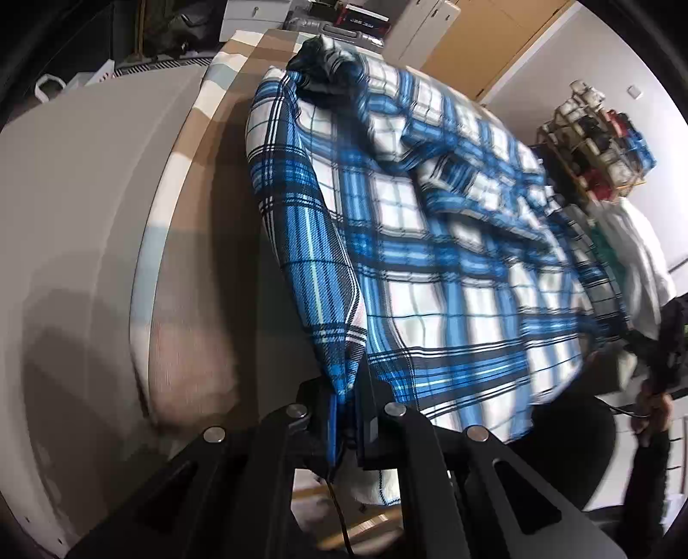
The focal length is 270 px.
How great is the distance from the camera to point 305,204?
0.109m

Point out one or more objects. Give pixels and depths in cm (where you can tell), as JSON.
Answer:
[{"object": "checked cover", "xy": [194, 181], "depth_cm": 15.0}, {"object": "shirt", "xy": [430, 241]}]

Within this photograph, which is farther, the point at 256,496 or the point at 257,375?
the point at 257,375

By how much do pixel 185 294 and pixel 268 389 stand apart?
0.070m

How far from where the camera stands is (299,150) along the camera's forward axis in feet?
0.401

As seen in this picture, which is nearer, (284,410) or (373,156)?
(284,410)

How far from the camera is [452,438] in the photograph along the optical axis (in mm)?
70

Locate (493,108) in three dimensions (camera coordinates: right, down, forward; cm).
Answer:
(116.5, -146.2, 146.4)

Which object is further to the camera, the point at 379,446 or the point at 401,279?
the point at 401,279

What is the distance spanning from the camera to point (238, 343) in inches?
5.24

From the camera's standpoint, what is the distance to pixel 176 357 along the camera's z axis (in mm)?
116

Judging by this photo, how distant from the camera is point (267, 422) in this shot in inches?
2.83

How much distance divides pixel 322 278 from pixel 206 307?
7.5 centimetres

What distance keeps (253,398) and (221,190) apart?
5.30 inches

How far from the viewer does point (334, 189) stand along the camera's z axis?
7.17 inches

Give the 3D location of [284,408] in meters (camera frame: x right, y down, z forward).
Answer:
(-0.020, 0.038, 0.080)

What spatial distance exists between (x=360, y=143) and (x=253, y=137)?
117 millimetres

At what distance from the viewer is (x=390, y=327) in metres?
0.159
